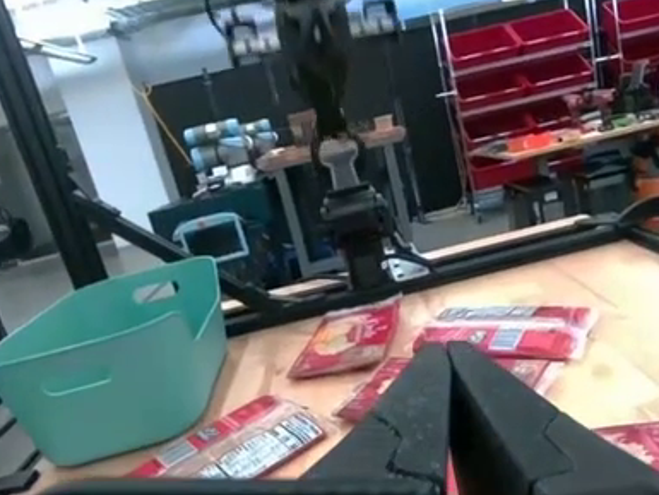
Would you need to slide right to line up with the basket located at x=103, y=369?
No
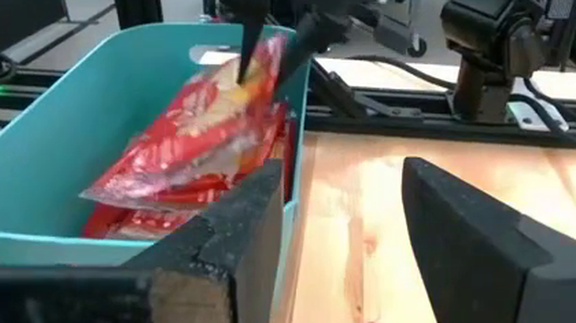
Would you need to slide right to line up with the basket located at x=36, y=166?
No
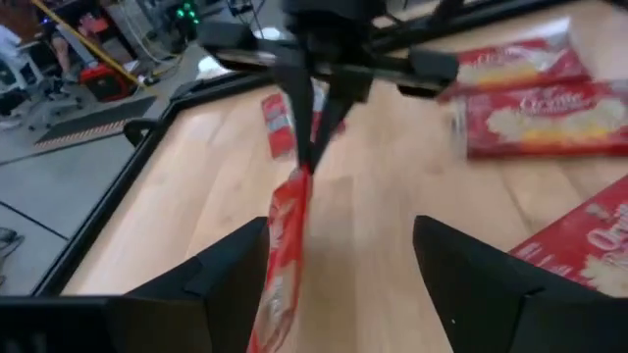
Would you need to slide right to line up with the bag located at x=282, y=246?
No
